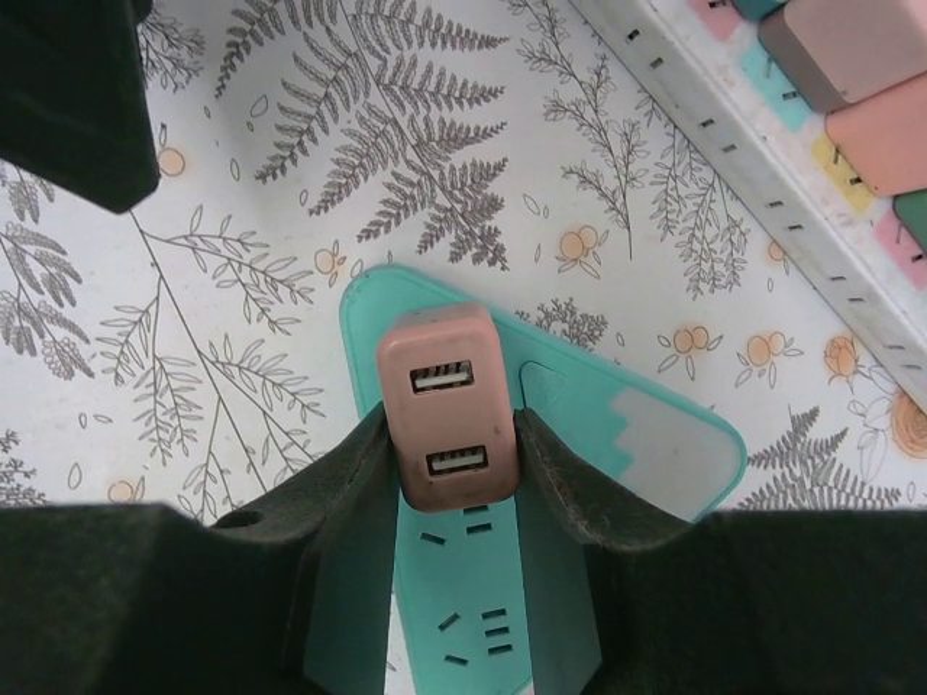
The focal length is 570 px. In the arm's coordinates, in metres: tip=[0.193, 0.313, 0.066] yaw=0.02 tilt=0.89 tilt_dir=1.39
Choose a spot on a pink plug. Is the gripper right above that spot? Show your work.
Pink plug: pixel (439, 358)
Where the gripper would land: (459, 418)
Gap right in the image ≈ -0.013 m
Gap up in the image ≈ 0.016 m
Image right, in the arm's axes = (cos(yaw), sin(yaw)) = (cos(0.02), sin(0.02)) = (1.000, 0.020)
Image up, in the arm's axes = (-sin(yaw), cos(yaw)) = (-0.020, 1.000)
Move = gap right × image right + gap up × image up = -0.013 × (1.000, 0.020) + 0.016 × (-0.020, 1.000) = (-0.013, 0.016) m
New position = tip + move = (0.193, 0.313) + (-0.013, 0.016) = (0.180, 0.329) m
Length of the move = √((-0.013)² + 0.016²) = 0.021 m
Lined up (within 0.02 m)? 0.021 ≥ 0.02, so no
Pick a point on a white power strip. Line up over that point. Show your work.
White power strip: pixel (687, 65)
Where the gripper would land: (459, 418)
Gap right in the image ≈ 0.086 m
Gap up in the image ≈ 0.116 m
Image right, in the arm's axes = (cos(yaw), sin(yaw)) = (cos(0.02), sin(0.02)) = (1.000, 0.020)
Image up, in the arm's axes = (-sin(yaw), cos(yaw)) = (-0.020, 1.000)
Move = gap right × image right + gap up × image up = 0.086 × (1.000, 0.020) + 0.116 × (-0.020, 1.000) = (0.084, 0.118) m
New position = tip + move = (0.193, 0.313) + (0.084, 0.118) = (0.277, 0.431) m
Length of the move = √(0.084² + 0.118²) = 0.145 m
Lined up before the move (within 0.02 m)? 0.145 ≥ 0.02, so no
